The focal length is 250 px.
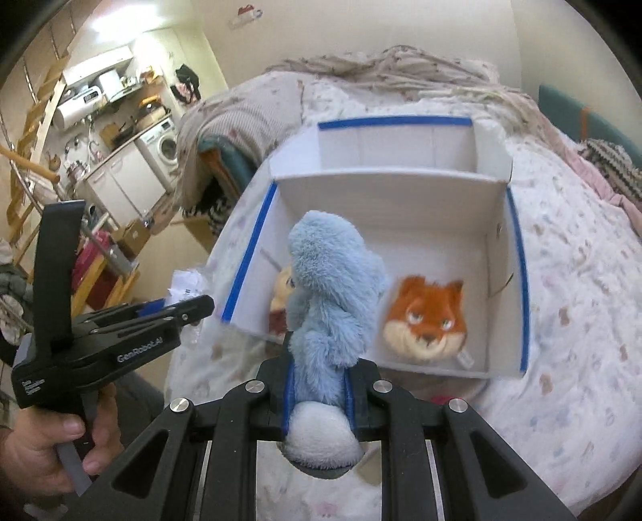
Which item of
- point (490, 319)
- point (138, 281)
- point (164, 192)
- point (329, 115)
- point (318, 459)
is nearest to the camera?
point (318, 459)

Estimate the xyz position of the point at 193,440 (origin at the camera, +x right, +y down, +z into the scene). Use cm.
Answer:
(-4.0, 5.1, 5.8)

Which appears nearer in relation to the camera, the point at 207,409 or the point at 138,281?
the point at 207,409

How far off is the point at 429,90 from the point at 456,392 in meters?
1.259

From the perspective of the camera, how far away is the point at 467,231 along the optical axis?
0.339m

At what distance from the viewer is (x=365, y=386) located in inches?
3.19

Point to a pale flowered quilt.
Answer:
[562,280]

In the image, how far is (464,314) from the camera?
30.2 centimetres

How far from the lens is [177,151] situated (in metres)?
0.724

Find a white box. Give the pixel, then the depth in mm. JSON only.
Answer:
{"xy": [401, 224], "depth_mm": 377}

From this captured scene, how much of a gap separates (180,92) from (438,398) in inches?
141.74

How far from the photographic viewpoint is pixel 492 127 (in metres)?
0.600

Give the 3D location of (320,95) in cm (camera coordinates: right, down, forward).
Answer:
(0.7, -77.5, 83.9)

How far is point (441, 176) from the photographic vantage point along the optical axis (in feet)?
0.870

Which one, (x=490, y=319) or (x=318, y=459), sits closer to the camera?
(x=318, y=459)

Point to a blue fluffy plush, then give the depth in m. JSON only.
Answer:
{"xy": [332, 292], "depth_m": 0.090}

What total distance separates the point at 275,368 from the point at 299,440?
0.101 feet

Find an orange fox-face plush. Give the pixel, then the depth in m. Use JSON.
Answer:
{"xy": [427, 318], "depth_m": 0.275}

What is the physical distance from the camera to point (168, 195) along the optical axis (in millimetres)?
2383

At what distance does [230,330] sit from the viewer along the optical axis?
396mm

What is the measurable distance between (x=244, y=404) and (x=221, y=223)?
829 millimetres
